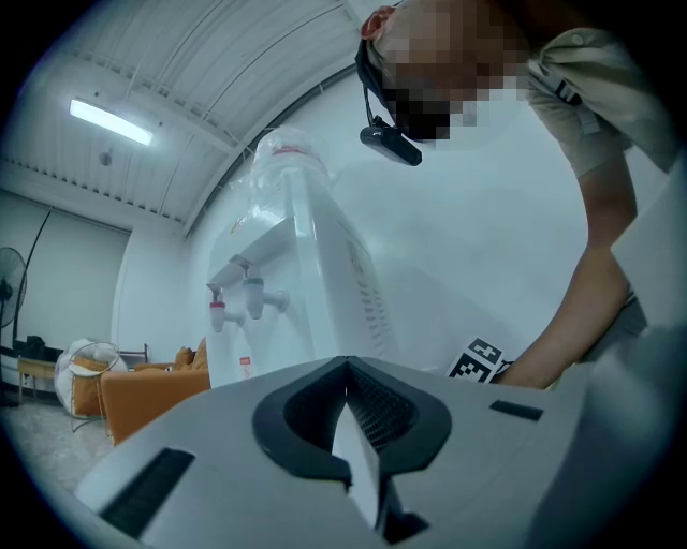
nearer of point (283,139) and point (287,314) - Point (287,314)
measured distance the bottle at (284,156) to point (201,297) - 159.8 cm
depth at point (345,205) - 60.8 cm
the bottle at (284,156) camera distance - 37.7 cm
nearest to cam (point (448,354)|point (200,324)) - Point (448,354)
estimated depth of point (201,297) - 125.7 cm
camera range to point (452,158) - 43.6 cm
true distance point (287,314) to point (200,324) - 169.8 cm
